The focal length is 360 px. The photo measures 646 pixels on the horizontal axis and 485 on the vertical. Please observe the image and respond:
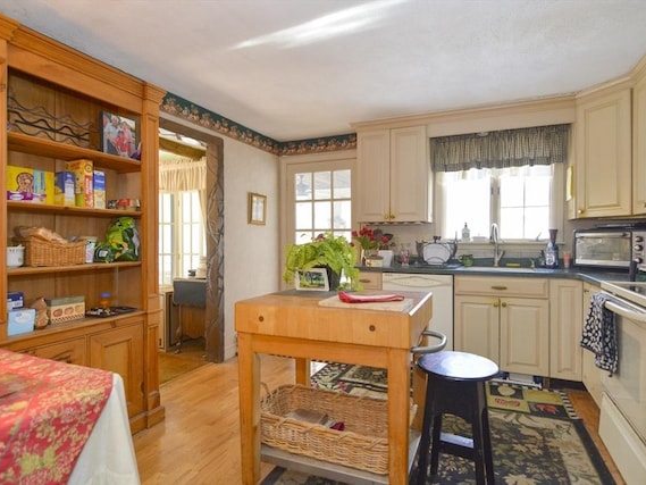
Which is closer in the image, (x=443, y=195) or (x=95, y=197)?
(x=95, y=197)

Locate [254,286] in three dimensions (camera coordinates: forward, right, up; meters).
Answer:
(4.07, -0.76, -0.50)

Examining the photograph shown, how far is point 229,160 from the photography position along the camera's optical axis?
370cm

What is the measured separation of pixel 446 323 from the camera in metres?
3.05

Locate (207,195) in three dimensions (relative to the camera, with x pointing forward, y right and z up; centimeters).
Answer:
(358, -113, 45)

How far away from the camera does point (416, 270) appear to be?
3.15 m

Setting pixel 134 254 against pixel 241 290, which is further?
pixel 241 290

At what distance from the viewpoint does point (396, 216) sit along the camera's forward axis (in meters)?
3.58

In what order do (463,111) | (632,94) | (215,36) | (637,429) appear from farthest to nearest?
1. (463,111)
2. (632,94)
3. (215,36)
4. (637,429)

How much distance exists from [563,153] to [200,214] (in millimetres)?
4079

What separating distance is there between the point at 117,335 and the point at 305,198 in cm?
266

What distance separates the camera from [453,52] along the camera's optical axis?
7.36 ft

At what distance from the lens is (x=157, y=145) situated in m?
2.53

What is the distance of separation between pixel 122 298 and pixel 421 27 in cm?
257

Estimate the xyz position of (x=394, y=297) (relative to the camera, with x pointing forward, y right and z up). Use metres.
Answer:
(1.56, 0.31, -0.24)

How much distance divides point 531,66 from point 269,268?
10.5 ft

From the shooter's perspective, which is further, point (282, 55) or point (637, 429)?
point (282, 55)

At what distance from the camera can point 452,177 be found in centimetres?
365

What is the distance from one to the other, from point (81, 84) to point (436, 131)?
280 cm

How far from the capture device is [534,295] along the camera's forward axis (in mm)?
2807

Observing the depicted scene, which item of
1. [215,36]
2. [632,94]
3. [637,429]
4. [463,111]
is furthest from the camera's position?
[463,111]

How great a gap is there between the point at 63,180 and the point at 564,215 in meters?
3.85

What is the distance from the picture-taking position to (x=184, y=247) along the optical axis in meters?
4.87
